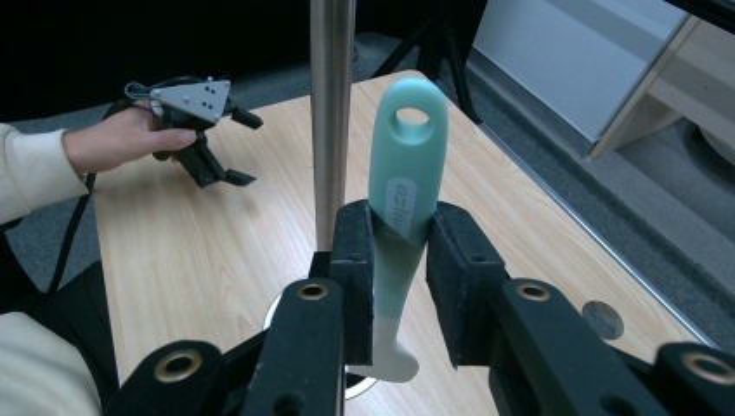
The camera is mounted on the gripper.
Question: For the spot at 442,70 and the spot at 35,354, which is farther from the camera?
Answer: the spot at 442,70

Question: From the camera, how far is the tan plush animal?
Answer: not visible

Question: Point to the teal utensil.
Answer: 399,184

